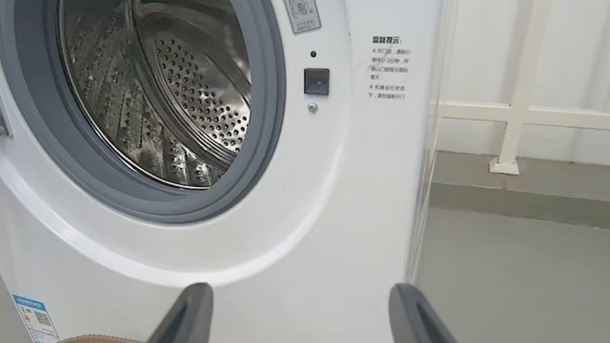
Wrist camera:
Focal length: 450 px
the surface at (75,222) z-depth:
546 millimeters
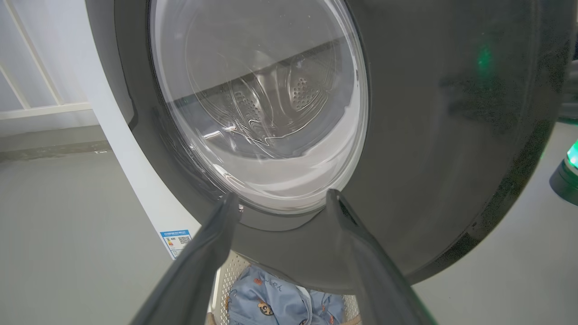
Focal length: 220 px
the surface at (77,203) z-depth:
813 millimeters
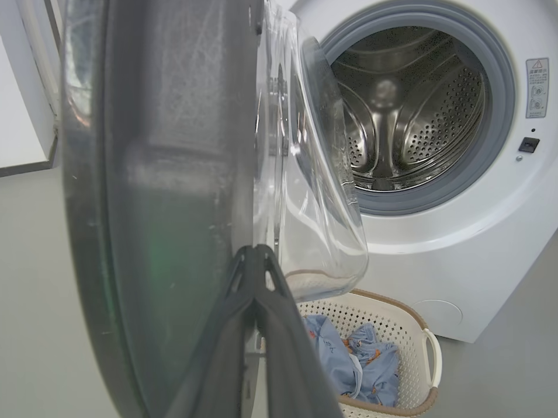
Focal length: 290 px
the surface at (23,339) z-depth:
587 millimeters
